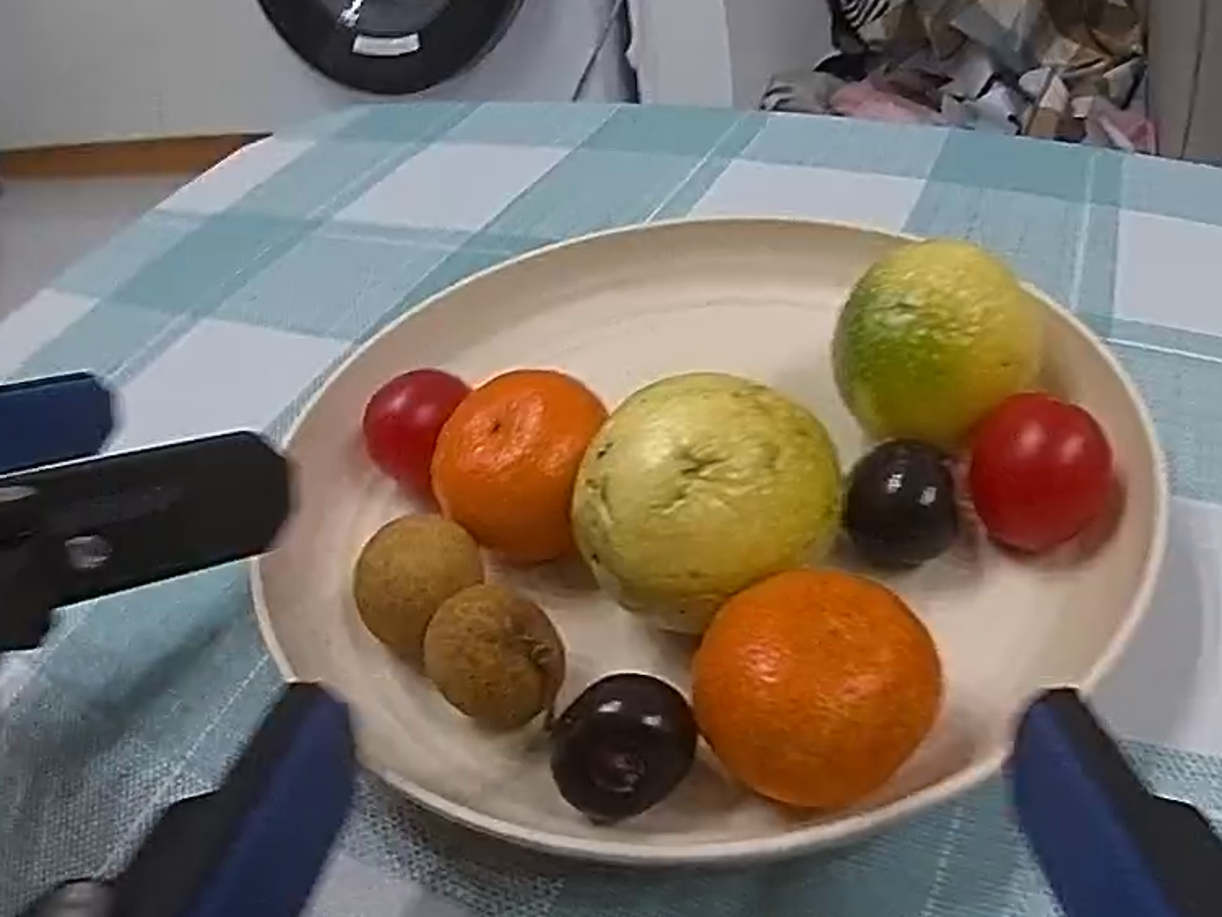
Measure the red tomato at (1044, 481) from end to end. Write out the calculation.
Physical size ≈ 3.2 cm
Endpoints: (1004, 400), (1073, 538)
Size in pixels = √((1073 − 1004)² + (538 − 400)²) = 154 px
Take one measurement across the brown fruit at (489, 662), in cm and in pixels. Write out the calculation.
Physical size ≈ 2.4 cm
Endpoints: (455, 706), (535, 606)
Size in pixels = √((535 − 455)² + (706 − 606)²) = 128 px
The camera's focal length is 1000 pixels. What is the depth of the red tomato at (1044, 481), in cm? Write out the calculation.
Depth = focal length × physical size / size in pixels = 1000 × 3.2 / 154 = 20.8 cm
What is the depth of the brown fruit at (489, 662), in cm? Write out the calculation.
Depth = focal length × physical size / size in pixels = 1000 × 2.4 / 128 = 18.8 cm
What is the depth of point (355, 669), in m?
0.193
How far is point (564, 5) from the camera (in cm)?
113.2
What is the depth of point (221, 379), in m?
0.305
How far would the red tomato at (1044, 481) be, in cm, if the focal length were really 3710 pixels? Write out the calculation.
Depth = focal length × physical size / size in pixels = 3710 × 3.2 / 154 = 77.1 cm
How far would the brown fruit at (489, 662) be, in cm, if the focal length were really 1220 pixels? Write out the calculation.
Depth = focal length × physical size / size in pixels = 1220 × 2.4 / 128 = 22.9 cm
